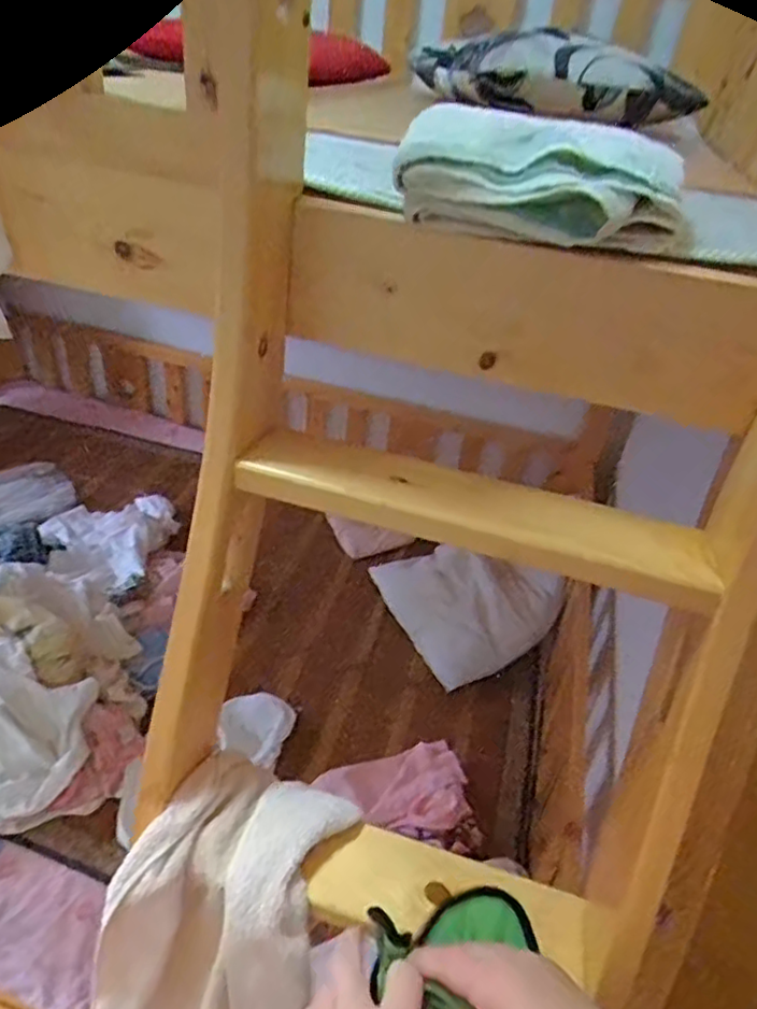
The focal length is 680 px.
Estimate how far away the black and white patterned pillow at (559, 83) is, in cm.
105.7
